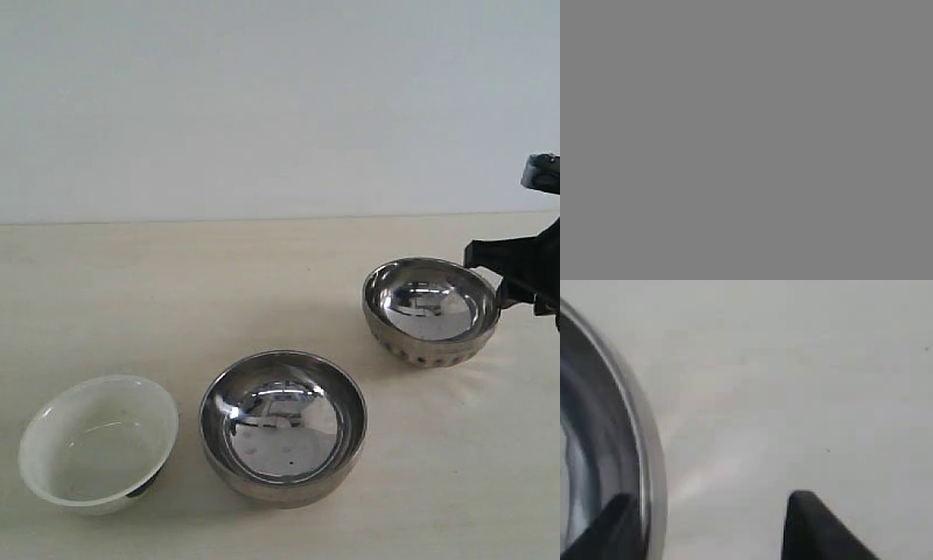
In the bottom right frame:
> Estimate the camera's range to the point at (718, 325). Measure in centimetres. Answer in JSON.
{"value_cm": 20.2}
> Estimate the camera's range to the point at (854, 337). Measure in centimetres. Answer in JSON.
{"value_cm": 19.4}
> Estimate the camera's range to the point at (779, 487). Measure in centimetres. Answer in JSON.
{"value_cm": 19.0}
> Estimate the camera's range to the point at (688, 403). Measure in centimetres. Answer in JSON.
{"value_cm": 19.9}
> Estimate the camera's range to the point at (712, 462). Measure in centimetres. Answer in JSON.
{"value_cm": 19.5}
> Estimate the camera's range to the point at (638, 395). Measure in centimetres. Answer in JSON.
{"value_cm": 19.6}
